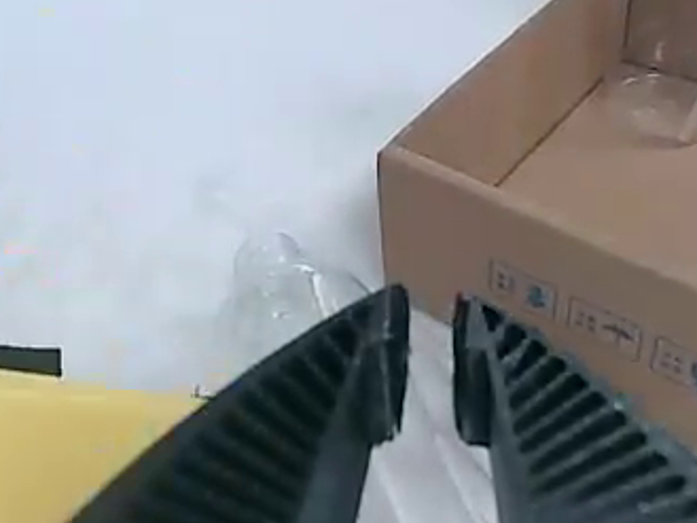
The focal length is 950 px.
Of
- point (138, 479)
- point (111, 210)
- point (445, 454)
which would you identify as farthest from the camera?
point (111, 210)

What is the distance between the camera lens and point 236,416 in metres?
0.11

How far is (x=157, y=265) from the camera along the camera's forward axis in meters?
0.29

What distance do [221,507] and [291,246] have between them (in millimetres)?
197

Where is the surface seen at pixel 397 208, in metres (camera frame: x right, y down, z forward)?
(0.013, -0.014, 0.248)

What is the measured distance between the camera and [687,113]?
12.24 inches

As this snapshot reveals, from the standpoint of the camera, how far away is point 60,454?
0.392 ft

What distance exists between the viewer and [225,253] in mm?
289

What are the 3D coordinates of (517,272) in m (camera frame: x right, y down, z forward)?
(0.041, 0.003, 0.232)

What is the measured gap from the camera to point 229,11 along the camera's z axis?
15.42 inches

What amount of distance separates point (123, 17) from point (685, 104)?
0.22 m

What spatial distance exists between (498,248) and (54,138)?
177 mm

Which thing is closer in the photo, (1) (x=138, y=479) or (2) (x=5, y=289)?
(1) (x=138, y=479)

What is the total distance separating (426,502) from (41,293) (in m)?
0.13

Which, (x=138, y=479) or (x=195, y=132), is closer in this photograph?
(x=138, y=479)

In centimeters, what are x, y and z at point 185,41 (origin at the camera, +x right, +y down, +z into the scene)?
(-6.3, -8.6, 37.7)

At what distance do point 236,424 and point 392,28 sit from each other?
11.49 inches

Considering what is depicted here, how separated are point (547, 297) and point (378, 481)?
0.194 ft

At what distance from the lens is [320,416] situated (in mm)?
110

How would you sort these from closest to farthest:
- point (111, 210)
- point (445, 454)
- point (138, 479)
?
point (138, 479) → point (445, 454) → point (111, 210)

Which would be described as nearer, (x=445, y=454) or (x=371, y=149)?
(x=445, y=454)

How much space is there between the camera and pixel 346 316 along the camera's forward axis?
0.13 meters

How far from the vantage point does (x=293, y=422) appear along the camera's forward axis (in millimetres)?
108
